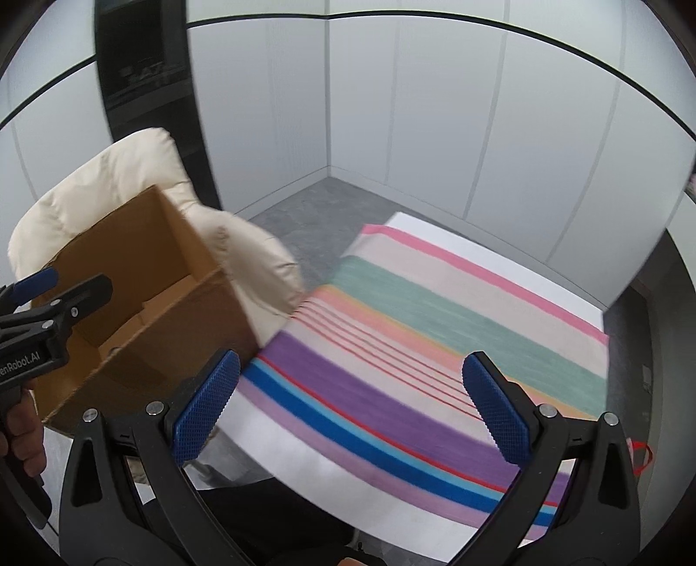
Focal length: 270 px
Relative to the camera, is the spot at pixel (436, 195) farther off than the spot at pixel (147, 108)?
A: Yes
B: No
B: No
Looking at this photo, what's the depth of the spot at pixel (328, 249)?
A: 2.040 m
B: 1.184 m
B: 1.184 m
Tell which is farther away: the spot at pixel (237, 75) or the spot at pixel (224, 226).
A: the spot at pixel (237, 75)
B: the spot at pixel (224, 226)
A: the spot at pixel (237, 75)
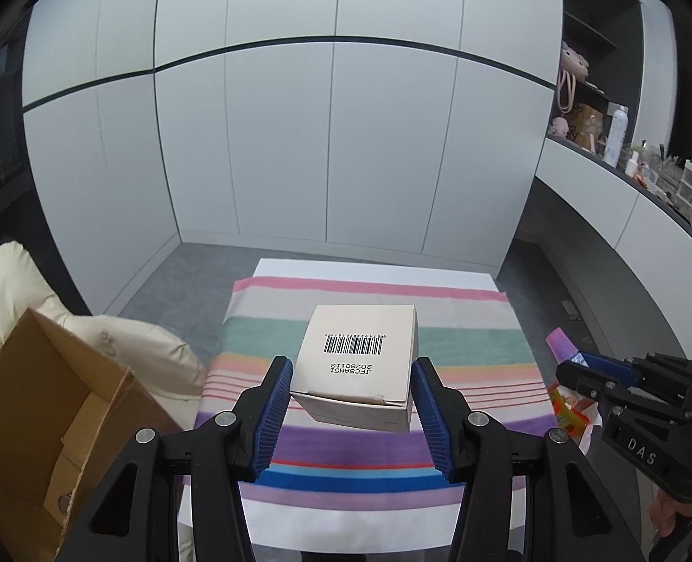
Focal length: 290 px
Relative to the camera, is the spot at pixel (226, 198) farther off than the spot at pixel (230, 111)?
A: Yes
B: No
A: Yes
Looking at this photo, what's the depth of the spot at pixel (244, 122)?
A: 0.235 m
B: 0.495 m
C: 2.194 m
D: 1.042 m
D: 1.042 m
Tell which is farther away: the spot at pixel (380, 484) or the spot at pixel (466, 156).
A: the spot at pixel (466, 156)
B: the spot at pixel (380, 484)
A: the spot at pixel (466, 156)
